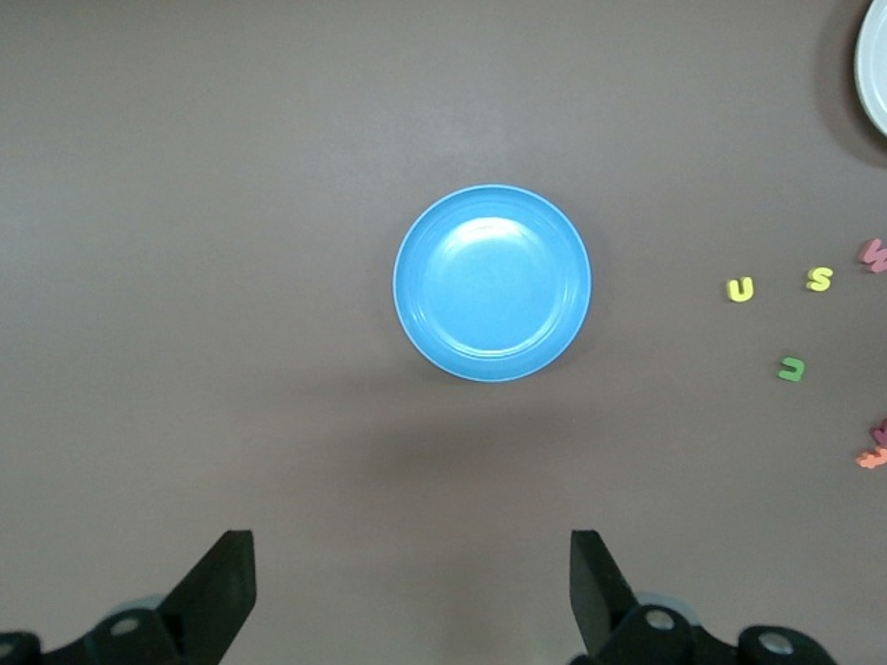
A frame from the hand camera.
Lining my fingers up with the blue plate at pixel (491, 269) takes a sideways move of 54 mm to the right.
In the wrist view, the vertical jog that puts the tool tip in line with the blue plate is 99 mm up.
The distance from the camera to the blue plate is 553 mm.
